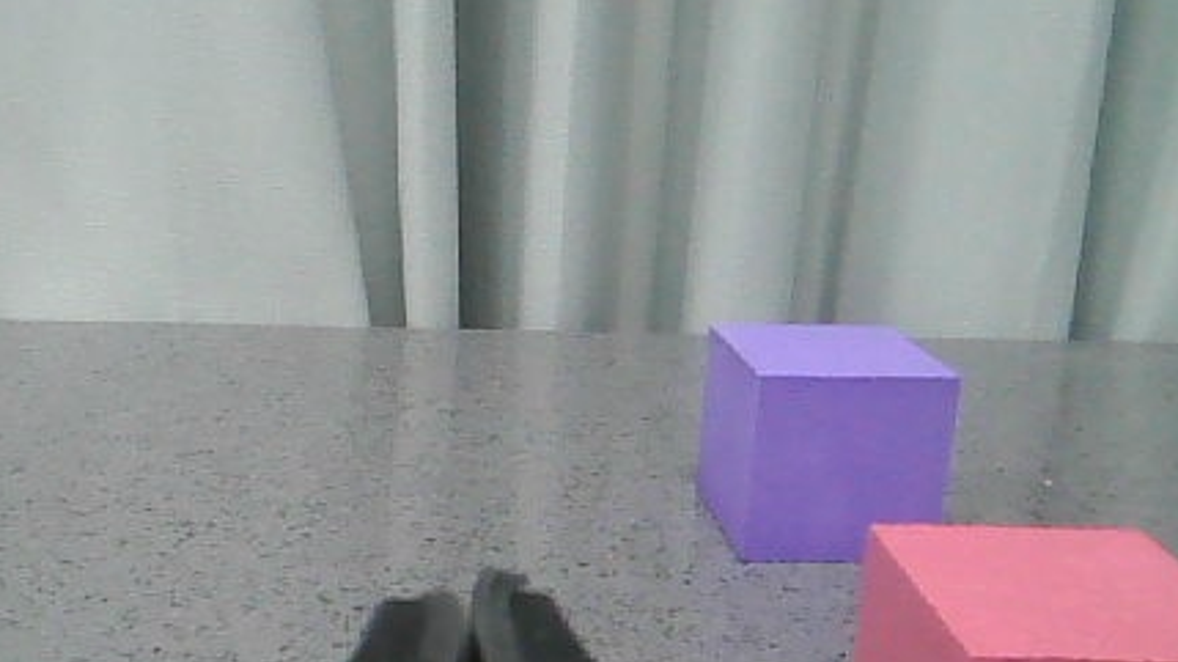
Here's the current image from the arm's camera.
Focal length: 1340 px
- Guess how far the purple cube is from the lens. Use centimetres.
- I'd say 39.9cm.
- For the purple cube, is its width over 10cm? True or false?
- false
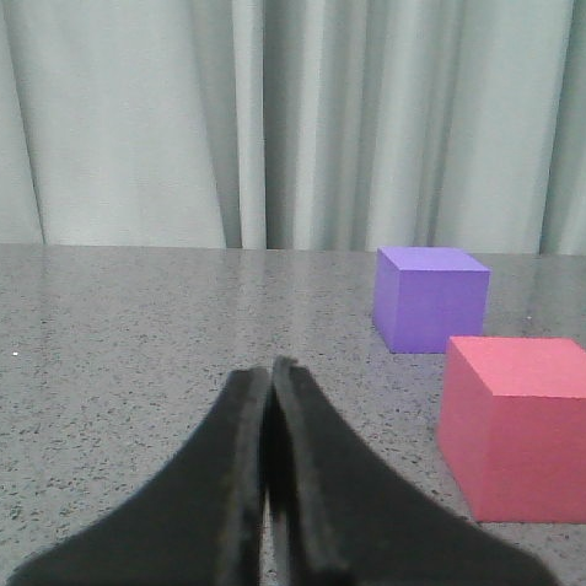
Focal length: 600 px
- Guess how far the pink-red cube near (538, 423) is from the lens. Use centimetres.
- I'd say 23.9cm.
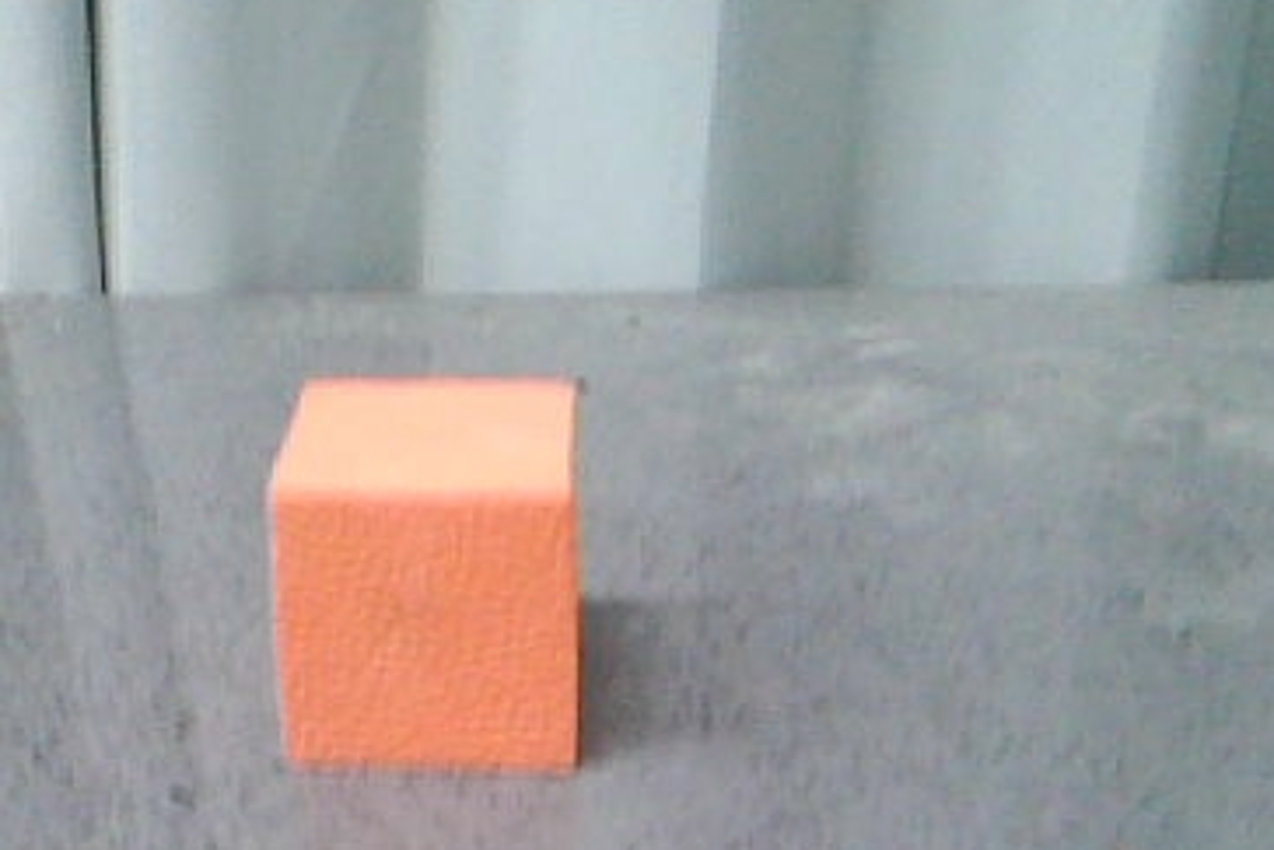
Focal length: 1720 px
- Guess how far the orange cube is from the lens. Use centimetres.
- I'd say 32.3cm.
